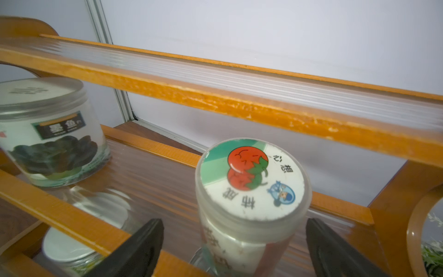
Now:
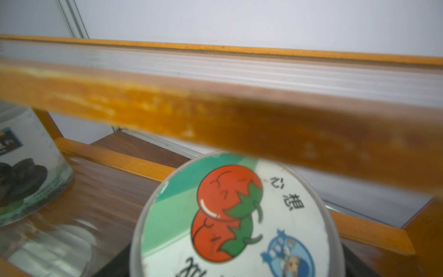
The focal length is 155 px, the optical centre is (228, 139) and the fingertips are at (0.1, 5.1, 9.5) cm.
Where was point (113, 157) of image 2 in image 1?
[141, 141]
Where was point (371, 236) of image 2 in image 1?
[343, 210]
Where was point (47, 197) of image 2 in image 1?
[96, 167]
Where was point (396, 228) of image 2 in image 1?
[362, 206]
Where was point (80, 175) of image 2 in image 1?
[114, 154]
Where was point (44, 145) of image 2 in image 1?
[96, 127]
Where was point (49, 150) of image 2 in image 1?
[98, 131]
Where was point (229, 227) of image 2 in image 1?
[248, 177]
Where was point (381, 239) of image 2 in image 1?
[351, 213]
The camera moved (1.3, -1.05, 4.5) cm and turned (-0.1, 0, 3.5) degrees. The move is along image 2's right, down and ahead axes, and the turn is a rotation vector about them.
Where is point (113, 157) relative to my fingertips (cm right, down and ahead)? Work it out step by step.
Same point in image 1: (141, 141)
Lens distortion: small
Corrected for the turn = (141, 141) rotated by (0.1, 0, -3.5) degrees = (141, 146)
Shift in x = 141 - 113 = 28 px
Pixels from centre = 141 - 228 = -87 px
Depth = (focal length * move right - pixels from centre * move ahead) / shift = (155 * 1.3 - (-87) * 4.5) / 28 = (201.5 - (-391.5)) / 28 = 593 / 28 = 21.2 cm
Right of the camera: about -15.8 cm
Down from the camera: about 2.3 cm
From the fingertips = (right, down, depth) - fingertips = (-15.8, 2.3, 21.2) - (0.1, 5.1, 9.5) = (-15.9, -2.8, 11.7) cm
Would closing now pinch that exact spot? no
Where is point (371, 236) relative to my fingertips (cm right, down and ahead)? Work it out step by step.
Same point in image 1: (343, 210)
Lens distortion: small
Corrected for the turn = (343, 210) rotated by (0.1, 0, -3.5) degrees = (347, 203)
Shift in y = 203 - 236 = -33 px
Pixels from centre = 203 - 139 = 64 px
Depth = (focal length * move down - pixels from centre * move ahead) / shift = (155 * (-1.05) - 64 * 4.5) / (-33) = (-162.75 - 288) / (-33) = -450.75 / (-33) = 13.7 cm
Right of the camera: about 12.6 cm
Down from the camera: about 8.0 cm
From the fingertips = (right, down, depth) - fingertips = (12.6, 8.0, 13.7) - (0.1, 5.1, 9.5) = (12.5, 2.9, 4.2) cm
Would closing now pinch that exact spot? no
